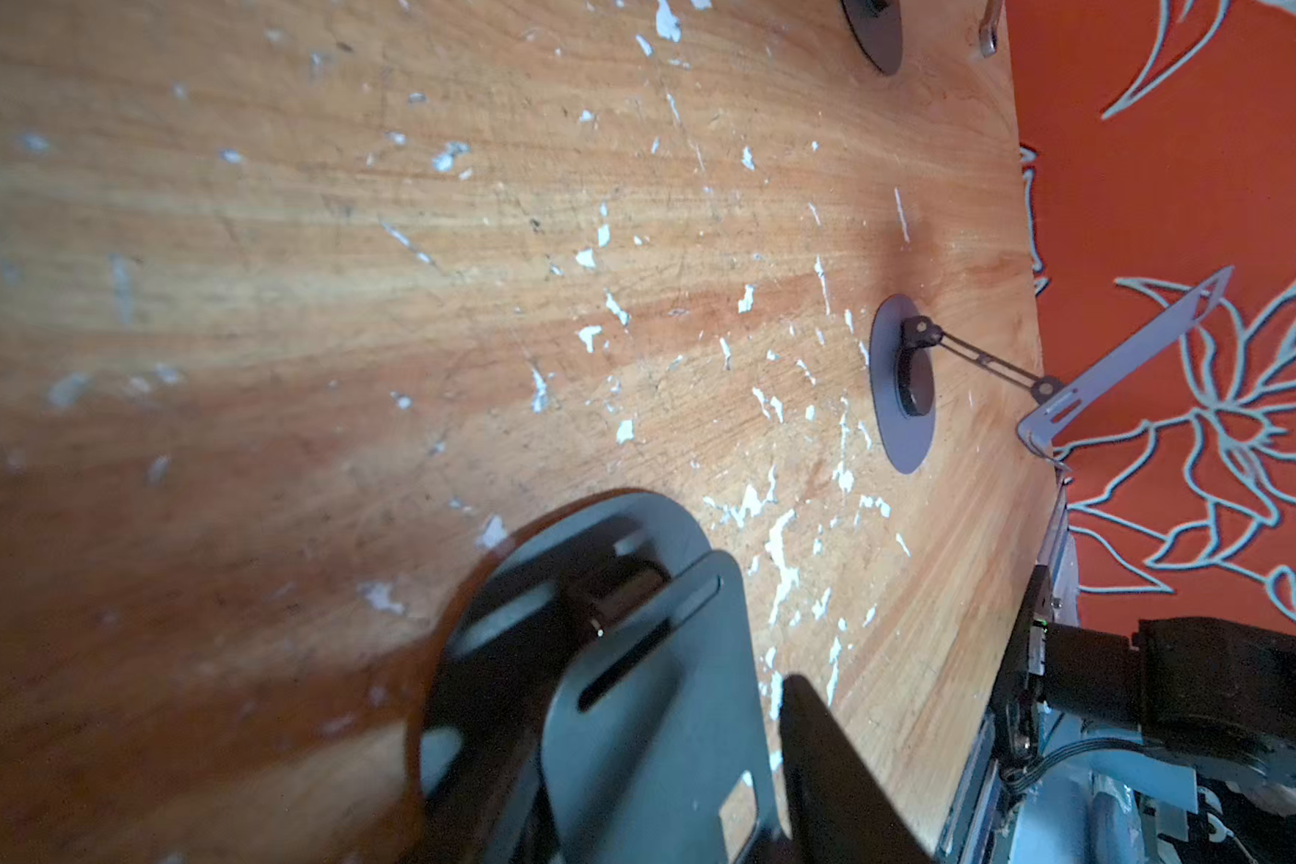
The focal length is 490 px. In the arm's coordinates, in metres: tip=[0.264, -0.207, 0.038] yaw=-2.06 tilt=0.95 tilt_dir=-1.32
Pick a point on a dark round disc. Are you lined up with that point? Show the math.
Dark round disc: at (906, 432)
Going straight down, the gripper lands at: (665, 698)
Gap right in the image ≈ 0.189 m
Gap up in the image ≈ 0.060 m
Image right, in the arm's axes = (cos(yaw), sin(yaw)) = (cos(-2.06), sin(-2.06)) = (-0.470, -0.883)
Image up, in the arm's axes = (-sin(yaw), cos(yaw)) = (0.883, -0.470)
Move = gap right * image right + gap up * image up = 0.189 * (-0.470, -0.883) + 0.060 * (0.883, -0.470) = (-0.036, -0.195) m
Goal = tip + move = (0.264, -0.207) + (-0.036, -0.195) = (0.228, -0.402) m
Length of the move = sqrt((-0.036)^2 + (-0.195)^2) = 0.198 m
Lined up (within 0.02 m)? 0.198 >= 0.02, so no
